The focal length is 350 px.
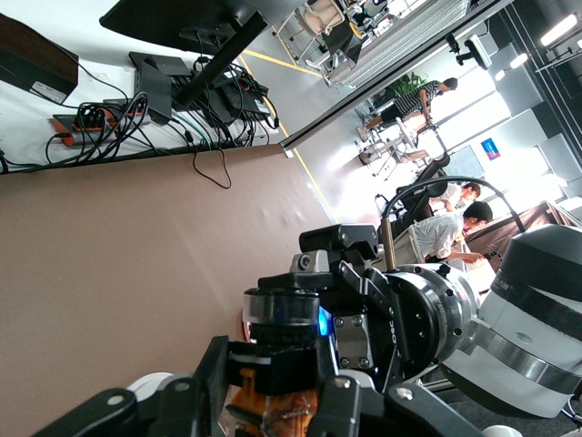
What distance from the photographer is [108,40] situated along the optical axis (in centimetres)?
87.5

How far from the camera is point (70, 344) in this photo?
50.9cm

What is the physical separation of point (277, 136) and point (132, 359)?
1090mm

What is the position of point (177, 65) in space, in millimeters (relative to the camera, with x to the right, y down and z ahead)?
(-346, -467, 1039)

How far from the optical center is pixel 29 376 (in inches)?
17.92

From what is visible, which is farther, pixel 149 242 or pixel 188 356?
pixel 149 242

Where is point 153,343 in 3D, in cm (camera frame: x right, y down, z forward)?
(-24.6, 21.1, 61.1)

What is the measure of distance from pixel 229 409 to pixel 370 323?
0.499 feet

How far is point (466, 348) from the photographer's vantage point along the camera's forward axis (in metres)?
0.32

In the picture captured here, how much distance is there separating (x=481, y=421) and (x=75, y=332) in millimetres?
1376

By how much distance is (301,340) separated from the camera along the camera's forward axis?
0.16m

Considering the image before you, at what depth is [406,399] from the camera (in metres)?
0.10

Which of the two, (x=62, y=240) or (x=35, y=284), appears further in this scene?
(x=62, y=240)

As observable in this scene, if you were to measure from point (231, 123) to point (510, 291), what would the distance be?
1.00 metres

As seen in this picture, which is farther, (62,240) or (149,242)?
(149,242)

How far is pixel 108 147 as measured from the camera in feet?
2.34

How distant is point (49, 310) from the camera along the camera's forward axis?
19.96 inches
